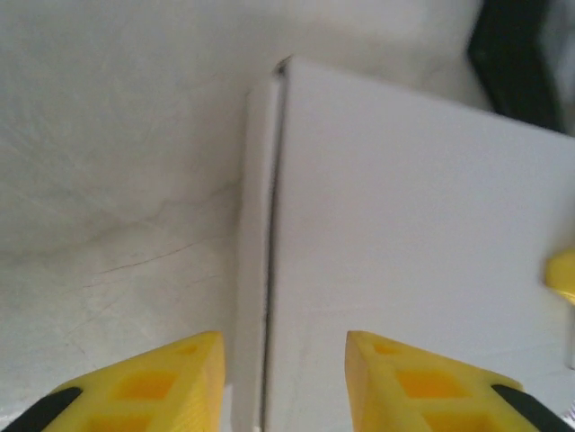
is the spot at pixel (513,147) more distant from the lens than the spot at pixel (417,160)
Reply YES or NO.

YES

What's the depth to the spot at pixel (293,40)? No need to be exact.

about 15 cm

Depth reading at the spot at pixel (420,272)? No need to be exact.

about 15 cm

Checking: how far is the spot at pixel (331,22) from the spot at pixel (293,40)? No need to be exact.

about 3 cm

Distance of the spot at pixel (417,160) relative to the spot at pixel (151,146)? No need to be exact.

about 10 cm

